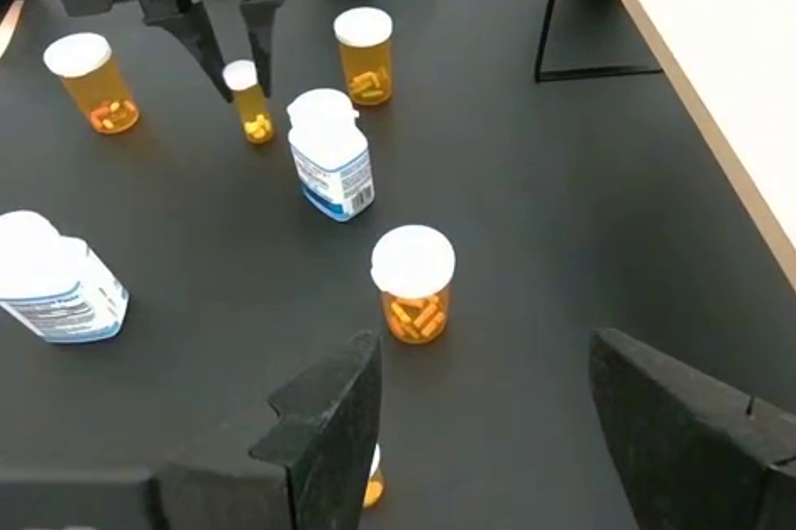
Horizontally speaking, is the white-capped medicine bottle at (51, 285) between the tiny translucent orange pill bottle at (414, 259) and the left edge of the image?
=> yes
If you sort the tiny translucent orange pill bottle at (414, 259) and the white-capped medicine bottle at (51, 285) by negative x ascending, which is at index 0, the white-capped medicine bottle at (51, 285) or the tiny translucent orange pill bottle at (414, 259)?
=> the tiny translucent orange pill bottle
